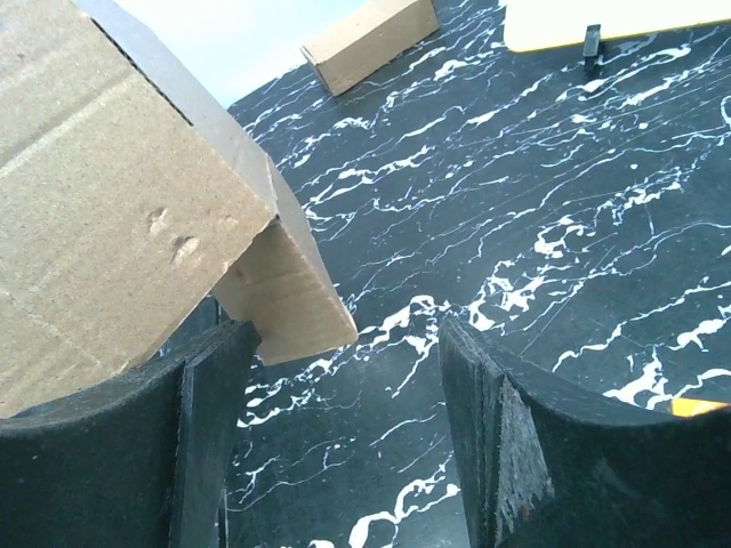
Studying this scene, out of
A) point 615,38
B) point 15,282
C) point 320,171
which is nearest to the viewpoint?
point 15,282

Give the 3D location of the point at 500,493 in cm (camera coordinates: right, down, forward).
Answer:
(2.6, 4.2, 8.8)

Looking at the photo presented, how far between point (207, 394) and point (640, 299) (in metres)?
0.302

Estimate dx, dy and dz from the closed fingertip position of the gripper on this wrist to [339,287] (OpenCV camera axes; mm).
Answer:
(-17, -8, 282)

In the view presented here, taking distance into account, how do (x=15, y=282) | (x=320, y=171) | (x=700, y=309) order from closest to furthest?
1. (x=15, y=282)
2. (x=700, y=309)
3. (x=320, y=171)

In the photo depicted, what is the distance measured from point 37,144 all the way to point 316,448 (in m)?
0.301

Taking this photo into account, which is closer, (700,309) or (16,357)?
(16,357)

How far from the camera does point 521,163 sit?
0.422m

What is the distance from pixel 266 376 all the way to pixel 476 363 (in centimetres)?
33.3

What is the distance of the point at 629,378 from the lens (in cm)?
28.2

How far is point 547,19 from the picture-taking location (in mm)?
457

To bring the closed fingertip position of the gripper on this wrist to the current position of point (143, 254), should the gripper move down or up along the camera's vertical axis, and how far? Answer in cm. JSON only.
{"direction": "up", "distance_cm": 2.3}

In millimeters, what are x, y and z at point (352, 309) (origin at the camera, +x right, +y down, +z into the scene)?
(-13, 29, 409)

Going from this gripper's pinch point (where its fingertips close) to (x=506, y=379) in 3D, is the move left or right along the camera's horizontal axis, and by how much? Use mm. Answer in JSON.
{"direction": "right", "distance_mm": 36}

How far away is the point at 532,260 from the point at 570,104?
0.620 ft

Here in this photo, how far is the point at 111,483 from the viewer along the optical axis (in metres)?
0.066

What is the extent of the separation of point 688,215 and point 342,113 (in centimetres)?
42.9

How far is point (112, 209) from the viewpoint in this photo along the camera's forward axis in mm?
103

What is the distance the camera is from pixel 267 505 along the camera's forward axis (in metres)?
0.336

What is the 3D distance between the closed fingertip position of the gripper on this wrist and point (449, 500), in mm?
196

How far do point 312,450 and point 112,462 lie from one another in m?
0.300

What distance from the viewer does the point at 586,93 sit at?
0.438 m

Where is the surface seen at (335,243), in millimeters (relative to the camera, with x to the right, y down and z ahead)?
(-32, -36, 468)

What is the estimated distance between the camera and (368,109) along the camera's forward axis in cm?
58.8

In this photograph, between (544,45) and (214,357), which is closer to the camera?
(214,357)

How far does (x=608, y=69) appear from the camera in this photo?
0.445 meters

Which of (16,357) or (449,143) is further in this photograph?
(449,143)
